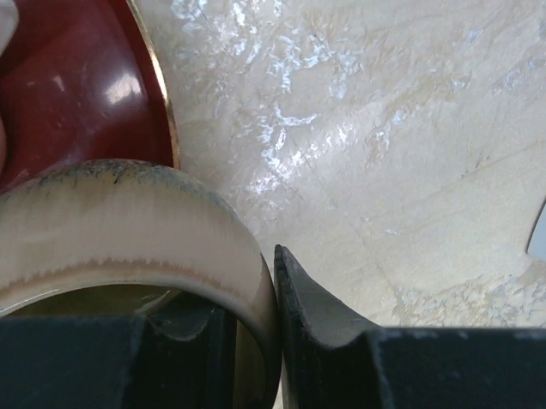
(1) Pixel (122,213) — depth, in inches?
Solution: 3.3 in.
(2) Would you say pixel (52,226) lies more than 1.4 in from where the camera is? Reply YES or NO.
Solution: YES.
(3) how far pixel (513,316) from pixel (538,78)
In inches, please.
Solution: 6.9 in.
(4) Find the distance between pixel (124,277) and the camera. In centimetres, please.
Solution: 7.5 cm.
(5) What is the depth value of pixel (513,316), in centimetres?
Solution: 28.5 cm.
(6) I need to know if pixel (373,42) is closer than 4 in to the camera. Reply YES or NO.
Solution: NO.
